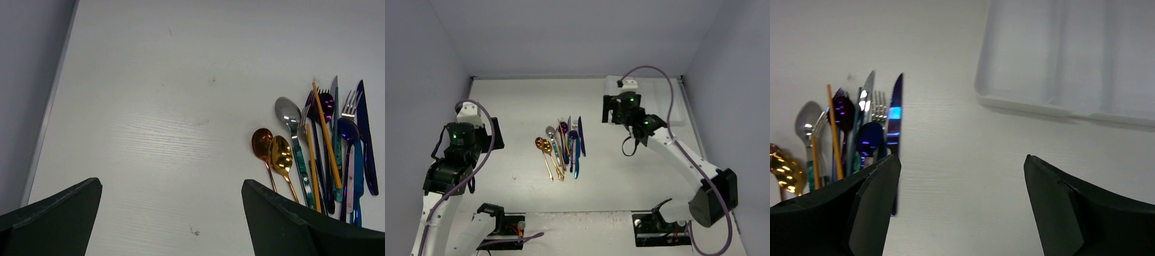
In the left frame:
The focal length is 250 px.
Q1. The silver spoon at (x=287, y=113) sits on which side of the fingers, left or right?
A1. right

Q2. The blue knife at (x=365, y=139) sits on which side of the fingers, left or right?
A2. right

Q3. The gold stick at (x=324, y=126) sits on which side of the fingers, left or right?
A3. right

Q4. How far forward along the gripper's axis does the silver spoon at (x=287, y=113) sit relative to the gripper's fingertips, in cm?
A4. 25.1

